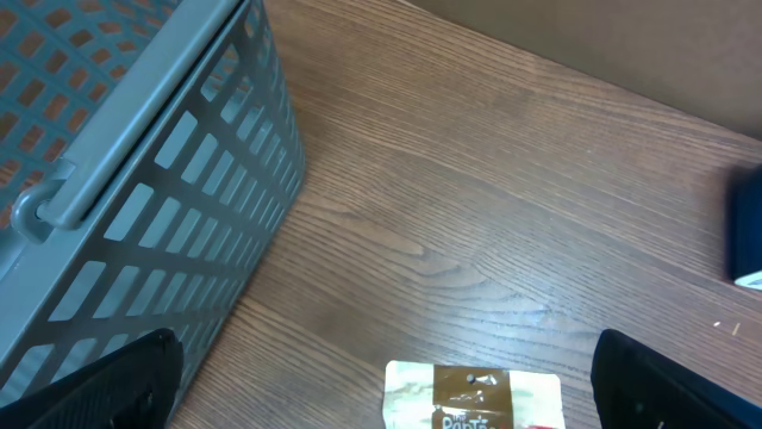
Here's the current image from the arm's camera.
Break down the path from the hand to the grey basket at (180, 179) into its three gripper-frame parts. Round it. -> 9 centimeters left, then 1 centimeter up, then 10 centimeters forward.
